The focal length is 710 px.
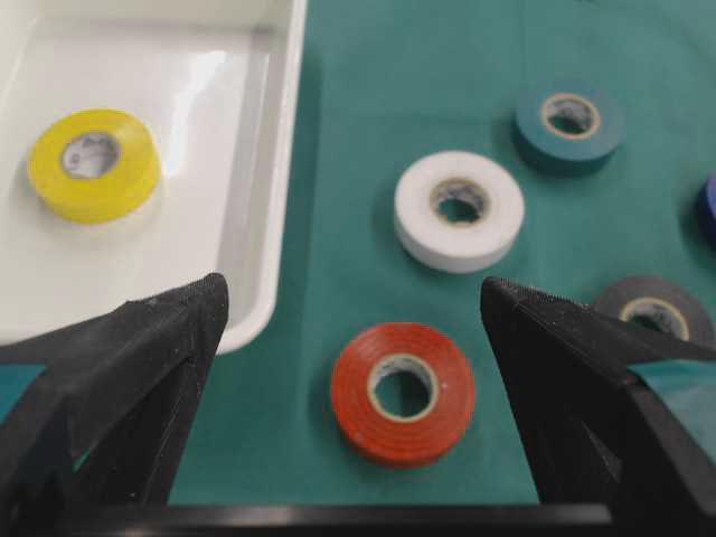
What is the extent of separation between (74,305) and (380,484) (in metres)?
0.198

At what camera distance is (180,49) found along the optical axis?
1.651 feet

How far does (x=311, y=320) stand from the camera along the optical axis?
15.87 inches

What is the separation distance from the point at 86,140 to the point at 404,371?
9.43 inches

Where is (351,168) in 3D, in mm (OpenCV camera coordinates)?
(3, -61, 456)

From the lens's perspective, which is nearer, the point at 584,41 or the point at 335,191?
the point at 335,191

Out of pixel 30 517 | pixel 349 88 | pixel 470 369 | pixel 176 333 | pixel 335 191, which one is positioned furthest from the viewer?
pixel 349 88

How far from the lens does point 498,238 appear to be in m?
0.409

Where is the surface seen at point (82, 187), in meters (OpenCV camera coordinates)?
(-0.155, -0.045, 0.417)

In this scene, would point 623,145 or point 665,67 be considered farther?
point 665,67

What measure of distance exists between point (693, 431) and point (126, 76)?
47.1cm

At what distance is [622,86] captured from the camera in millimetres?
496

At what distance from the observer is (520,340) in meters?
0.139

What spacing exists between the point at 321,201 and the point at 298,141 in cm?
5.0

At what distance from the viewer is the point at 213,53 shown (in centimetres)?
50.2

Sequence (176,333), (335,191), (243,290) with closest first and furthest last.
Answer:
(176,333)
(243,290)
(335,191)

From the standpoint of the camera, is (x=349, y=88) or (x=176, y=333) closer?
(x=176, y=333)

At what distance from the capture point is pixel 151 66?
0.495 metres

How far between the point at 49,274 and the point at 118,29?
20.2 centimetres

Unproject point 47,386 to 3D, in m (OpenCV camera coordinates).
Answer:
(-0.039, 0.016, 0.093)

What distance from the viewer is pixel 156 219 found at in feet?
1.417

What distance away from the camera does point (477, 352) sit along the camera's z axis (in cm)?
39.6

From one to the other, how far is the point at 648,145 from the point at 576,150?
0.206 feet
